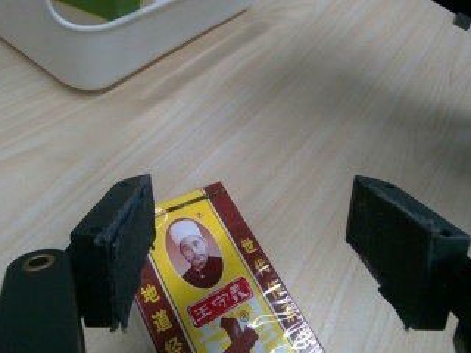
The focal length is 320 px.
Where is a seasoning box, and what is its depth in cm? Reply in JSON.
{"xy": [221, 293], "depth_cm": 13.1}
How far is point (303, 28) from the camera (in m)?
0.318
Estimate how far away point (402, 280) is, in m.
0.076
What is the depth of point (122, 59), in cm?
19.1
